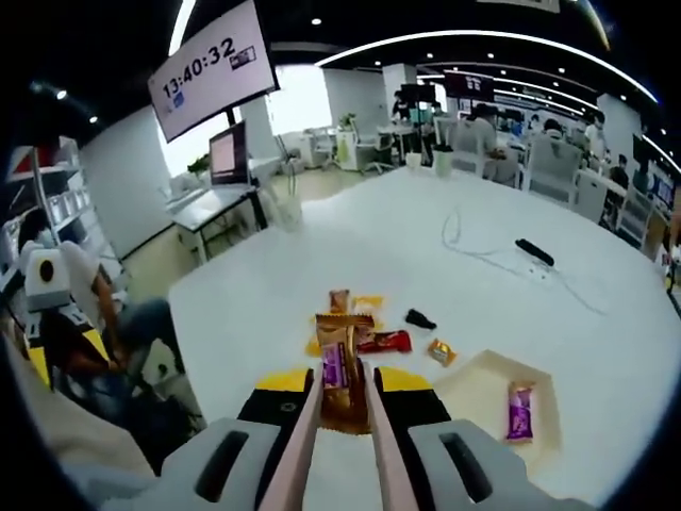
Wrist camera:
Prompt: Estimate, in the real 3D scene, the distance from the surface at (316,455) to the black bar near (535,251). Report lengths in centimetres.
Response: 57.6 centimetres

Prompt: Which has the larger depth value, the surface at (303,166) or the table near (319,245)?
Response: the surface at (303,166)

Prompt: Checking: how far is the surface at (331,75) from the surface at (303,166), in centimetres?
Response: 259.7 centimetres

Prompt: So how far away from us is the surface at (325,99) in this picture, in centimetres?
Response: 428.0 centimetres

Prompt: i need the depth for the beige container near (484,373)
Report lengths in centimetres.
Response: 23.2 centimetres

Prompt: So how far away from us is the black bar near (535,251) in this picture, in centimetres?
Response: 38.7 centimetres

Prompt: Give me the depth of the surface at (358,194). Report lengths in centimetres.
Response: 79.2 centimetres

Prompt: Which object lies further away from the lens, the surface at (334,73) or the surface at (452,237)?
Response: the surface at (334,73)

